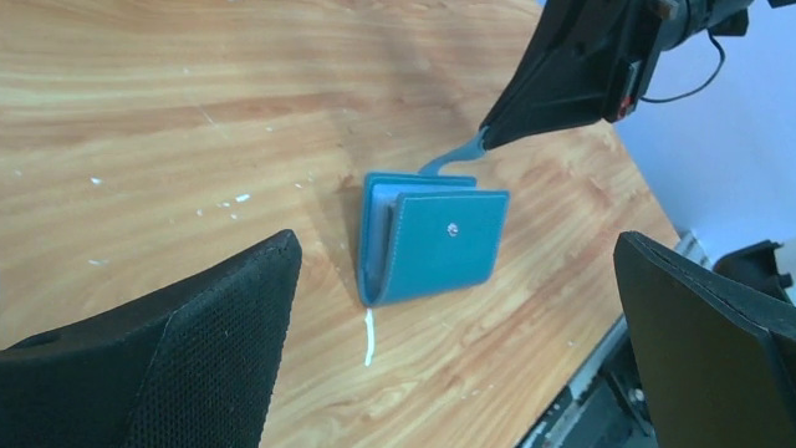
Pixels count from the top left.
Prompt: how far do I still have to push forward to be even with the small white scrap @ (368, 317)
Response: 5.7 centimeters more.

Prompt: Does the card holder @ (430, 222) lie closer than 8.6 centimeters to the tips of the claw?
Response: No.

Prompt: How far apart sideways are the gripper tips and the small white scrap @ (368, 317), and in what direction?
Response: 5.5 centimeters to the left, approximately.

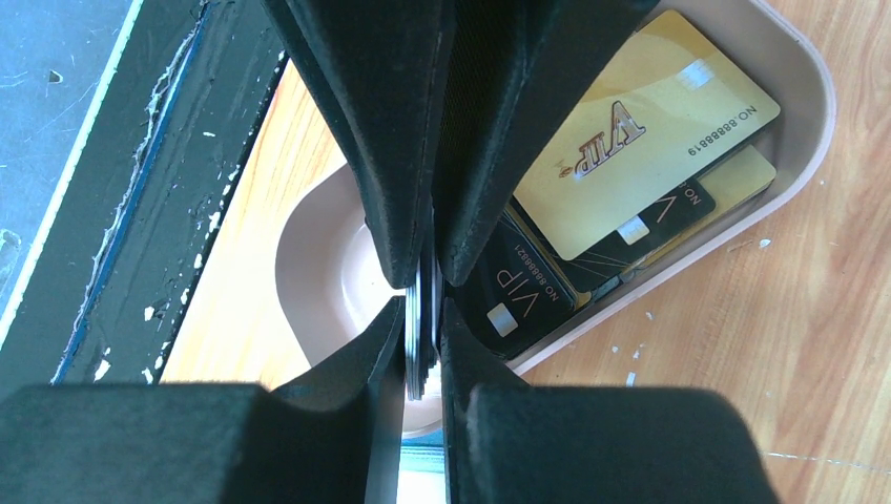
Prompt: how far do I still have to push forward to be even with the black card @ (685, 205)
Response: 2.7 centimeters more.

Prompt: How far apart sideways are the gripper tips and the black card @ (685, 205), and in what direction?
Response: 8.8 centimeters to the right, approximately.

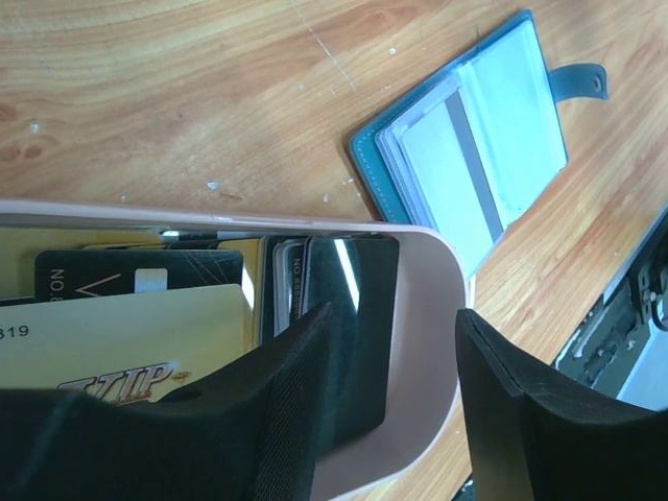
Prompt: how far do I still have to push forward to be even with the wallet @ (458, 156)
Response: 10.1 centimeters more.

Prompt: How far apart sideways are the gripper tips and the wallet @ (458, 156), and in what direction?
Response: 2.9 centimeters to the right, approximately.

